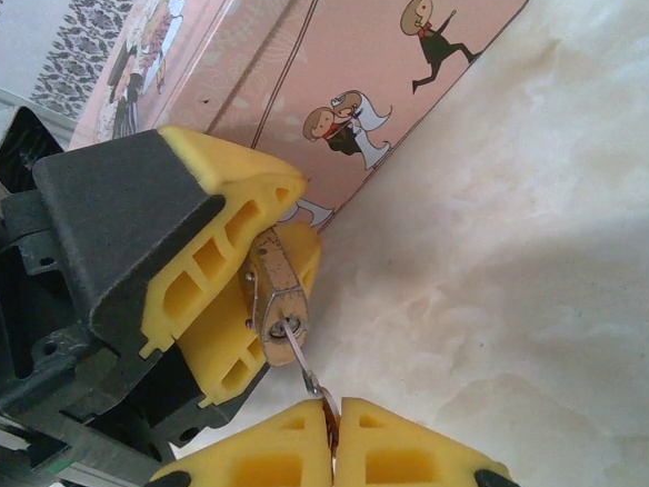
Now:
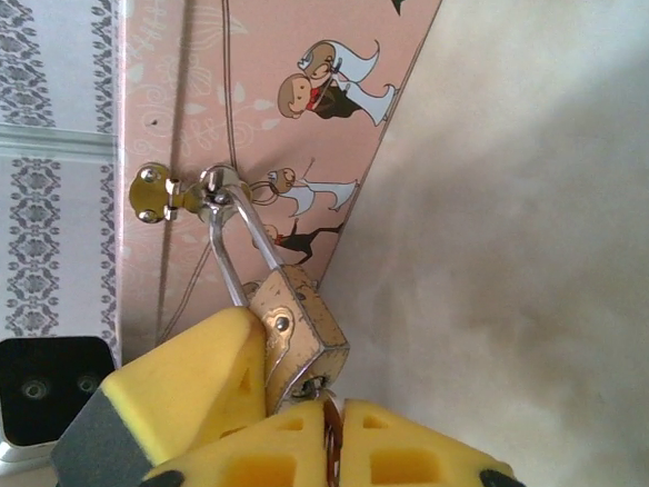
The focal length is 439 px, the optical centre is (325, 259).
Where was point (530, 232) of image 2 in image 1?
[454, 235]
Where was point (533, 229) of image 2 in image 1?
[456, 233]
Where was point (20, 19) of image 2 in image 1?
out of view
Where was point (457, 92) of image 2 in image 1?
[421, 138]
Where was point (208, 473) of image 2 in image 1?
on the gripper
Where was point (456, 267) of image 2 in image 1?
[393, 257]
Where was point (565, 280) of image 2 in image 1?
[471, 266]
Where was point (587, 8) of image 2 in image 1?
[515, 104]
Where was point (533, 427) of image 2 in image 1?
[430, 370]
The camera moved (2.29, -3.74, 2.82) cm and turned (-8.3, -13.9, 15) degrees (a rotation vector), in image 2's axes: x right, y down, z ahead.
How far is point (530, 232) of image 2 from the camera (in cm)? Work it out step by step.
Match in image 1: (454, 235)
Lens distortion: small
With the camera's turn undone = (454, 235) rotated by (8.3, 13.9, -15) degrees = (564, 112)
Disparity in y = 112 - 232 = -120 px
Pixels from centre = 112 - 259 = -147 px
Depth = (focal length * move down - pixels from centre * move ahead) / disparity = (439 * (-3.74) - (-147) * 2.82) / (-120) = (-1641.86 - (-414.54)) / (-120) = -1227.32 / (-120) = 10.2 cm
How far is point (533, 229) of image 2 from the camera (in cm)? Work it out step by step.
Match in image 1: (456, 233)
Lens distortion: small
With the camera's turn undone = (456, 233) rotated by (8.3, 13.9, -15) degrees = (566, 109)
Disparity in y = 109 - 229 = -120 px
Pixels from centre = 109 - 259 = -150 px
Depth = (focal length * move down - pixels from centre * move ahead) / disparity = (439 * (-3.74) - (-150) * 2.82) / (-120) = (-1641.86 - (-423)) / (-120) = -1218.86 / (-120) = 10.2 cm
